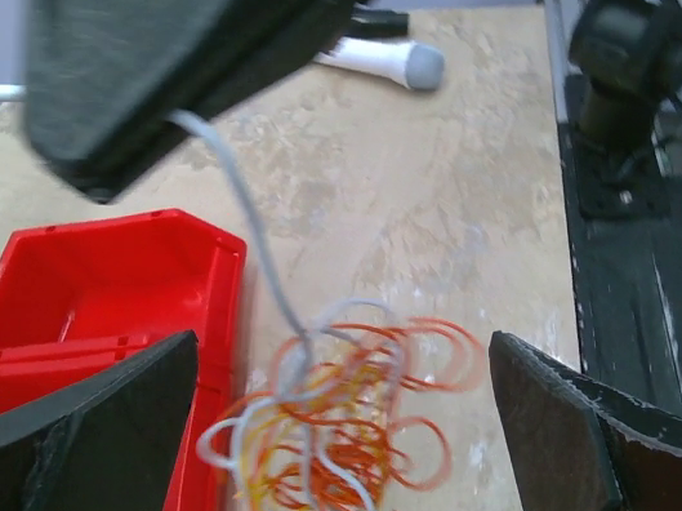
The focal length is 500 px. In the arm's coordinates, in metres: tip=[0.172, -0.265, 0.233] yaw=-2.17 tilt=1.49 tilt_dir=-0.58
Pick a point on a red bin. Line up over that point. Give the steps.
Red bin: at (92, 297)
Going straight down, the gripper lands at: (406, 504)
Error right in the image ≈ -0.276 m
Error up in the image ≈ 0.177 m
Image right, in the arm's axes = (cos(yaw), sin(yaw)) = (cos(-2.17), sin(-2.17)) = (-0.564, -0.826)
Image up, in the arm's axes = (-sin(yaw), cos(yaw)) = (0.826, -0.564)
Move = error right × image right + error up × image up = -0.276 × (-0.564, -0.826) + 0.177 × (0.826, -0.564) = (0.302, 0.128) m
New position = tip + move = (0.172, -0.265) + (0.302, 0.128) = (0.474, -0.137) m
Length of the move = √(0.302² + 0.128²) = 0.328 m
Already lined up (within 0.02 m)? 0.328 ≥ 0.02, so no
